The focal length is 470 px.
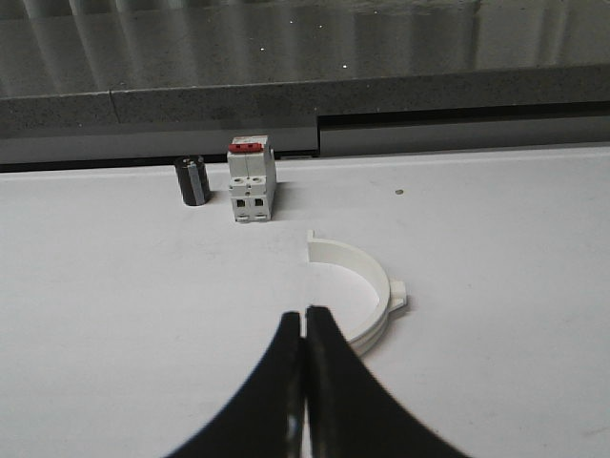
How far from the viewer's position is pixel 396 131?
1.814 feet

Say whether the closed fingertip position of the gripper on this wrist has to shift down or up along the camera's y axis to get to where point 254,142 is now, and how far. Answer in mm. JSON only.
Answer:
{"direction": "up", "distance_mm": 104}

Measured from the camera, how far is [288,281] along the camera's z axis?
1.256 feet

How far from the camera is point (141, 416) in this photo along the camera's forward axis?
288 mm

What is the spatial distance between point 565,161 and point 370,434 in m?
0.54

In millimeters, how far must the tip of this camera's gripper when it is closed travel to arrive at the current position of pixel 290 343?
23

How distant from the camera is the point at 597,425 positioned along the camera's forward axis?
0.26m

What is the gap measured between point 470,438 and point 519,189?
0.955ft

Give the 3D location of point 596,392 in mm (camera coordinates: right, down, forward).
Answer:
(172, 102, 276)

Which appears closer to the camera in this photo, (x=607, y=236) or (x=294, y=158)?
(x=607, y=236)

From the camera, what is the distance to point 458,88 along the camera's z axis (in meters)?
0.50

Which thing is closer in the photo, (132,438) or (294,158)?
(132,438)

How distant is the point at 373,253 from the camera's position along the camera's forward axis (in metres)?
0.41

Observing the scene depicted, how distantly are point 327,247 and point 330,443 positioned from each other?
0.33 meters

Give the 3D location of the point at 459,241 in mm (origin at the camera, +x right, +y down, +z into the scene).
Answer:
(137, 21, 410)

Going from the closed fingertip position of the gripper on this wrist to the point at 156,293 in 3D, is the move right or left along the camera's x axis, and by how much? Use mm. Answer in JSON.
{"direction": "left", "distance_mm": 122}

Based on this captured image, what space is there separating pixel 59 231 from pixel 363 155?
0.34m

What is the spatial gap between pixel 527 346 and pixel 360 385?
27.3 cm

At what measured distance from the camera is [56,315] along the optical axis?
37.2cm

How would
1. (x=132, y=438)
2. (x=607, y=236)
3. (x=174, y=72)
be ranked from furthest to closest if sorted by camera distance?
(x=174, y=72) → (x=607, y=236) → (x=132, y=438)

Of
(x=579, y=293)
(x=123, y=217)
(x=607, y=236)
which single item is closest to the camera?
(x=579, y=293)

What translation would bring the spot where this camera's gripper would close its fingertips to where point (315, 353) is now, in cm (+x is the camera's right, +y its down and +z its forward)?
(0.0, -0.5, -2.4)

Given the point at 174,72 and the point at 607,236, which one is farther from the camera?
the point at 174,72

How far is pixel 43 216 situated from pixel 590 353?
1.677 ft

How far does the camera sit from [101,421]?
28.8 cm

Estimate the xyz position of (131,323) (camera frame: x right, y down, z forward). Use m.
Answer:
(-0.129, 0.080, 0.357)

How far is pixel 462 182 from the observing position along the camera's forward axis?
494mm
